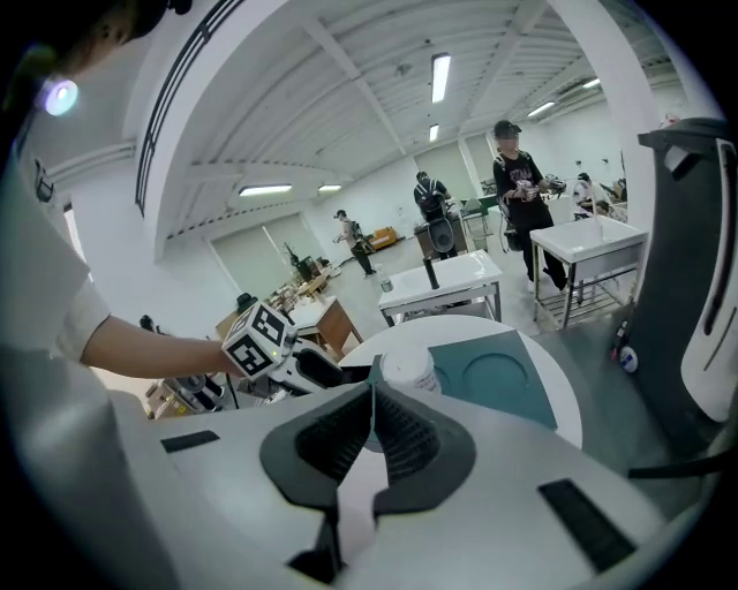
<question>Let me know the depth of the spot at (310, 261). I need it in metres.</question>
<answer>5.281 metres</answer>
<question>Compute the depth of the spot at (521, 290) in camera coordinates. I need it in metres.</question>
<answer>1.701 metres</answer>
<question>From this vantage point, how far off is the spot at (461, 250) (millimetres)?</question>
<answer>2760 millimetres</answer>
